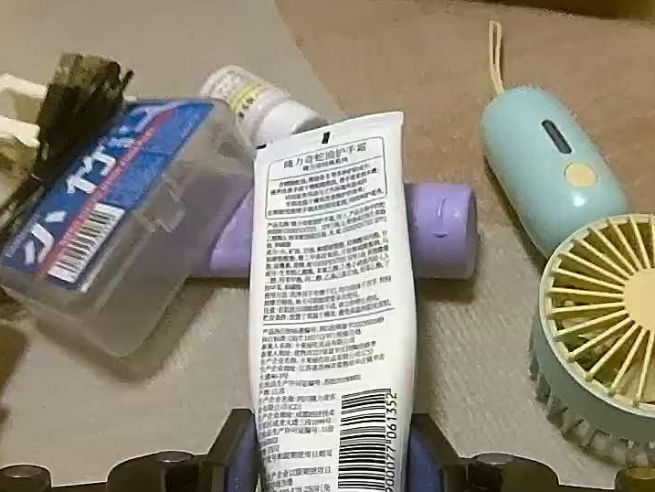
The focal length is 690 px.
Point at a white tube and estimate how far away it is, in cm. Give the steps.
Pixel: (334, 332)
Opposite edges: (249, 365), (414, 365)
Apparent span = 414 - 249 = 165 px
True span ≈ 3.5 cm
Distance = focal length × true span / apparent span = 690 × 3.5 / 165 = 14.6 cm
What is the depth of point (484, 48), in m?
0.281
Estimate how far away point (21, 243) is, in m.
0.205
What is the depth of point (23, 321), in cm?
22.5
